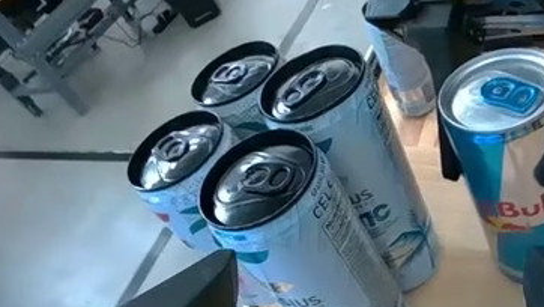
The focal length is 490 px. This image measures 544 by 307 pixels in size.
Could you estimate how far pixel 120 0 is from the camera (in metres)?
3.849

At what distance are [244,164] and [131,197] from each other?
7.769 ft

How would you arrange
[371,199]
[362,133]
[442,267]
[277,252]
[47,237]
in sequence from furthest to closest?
[47,237]
[442,267]
[371,199]
[362,133]
[277,252]

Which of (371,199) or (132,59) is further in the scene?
(132,59)

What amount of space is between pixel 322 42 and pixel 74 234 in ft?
5.272

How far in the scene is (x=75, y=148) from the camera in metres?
3.139

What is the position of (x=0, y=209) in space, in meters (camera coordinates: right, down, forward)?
(-1.552, 0.334, 2.998)

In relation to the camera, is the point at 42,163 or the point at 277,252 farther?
the point at 42,163

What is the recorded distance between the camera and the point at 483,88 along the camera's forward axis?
0.215 meters

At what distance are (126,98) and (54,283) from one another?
1397mm

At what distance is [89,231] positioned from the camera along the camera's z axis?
2436 millimetres

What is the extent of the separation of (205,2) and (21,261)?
6.861 ft

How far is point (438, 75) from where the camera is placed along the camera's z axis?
0.254m

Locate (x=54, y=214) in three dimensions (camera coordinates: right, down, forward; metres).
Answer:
(-1.129, 0.327, 2.696)

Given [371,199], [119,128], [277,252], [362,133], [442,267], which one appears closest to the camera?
[277,252]

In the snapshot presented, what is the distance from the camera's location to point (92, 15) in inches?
153.21

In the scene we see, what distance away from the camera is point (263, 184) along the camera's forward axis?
19.6 cm

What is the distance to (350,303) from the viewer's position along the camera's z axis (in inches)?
8.68

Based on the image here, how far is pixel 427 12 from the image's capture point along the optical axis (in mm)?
251

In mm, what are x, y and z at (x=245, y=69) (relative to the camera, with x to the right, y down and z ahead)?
(-13, -45, 273)

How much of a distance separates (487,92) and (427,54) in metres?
0.050

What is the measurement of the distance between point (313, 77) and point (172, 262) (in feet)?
6.175

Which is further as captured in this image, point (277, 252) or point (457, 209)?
point (457, 209)
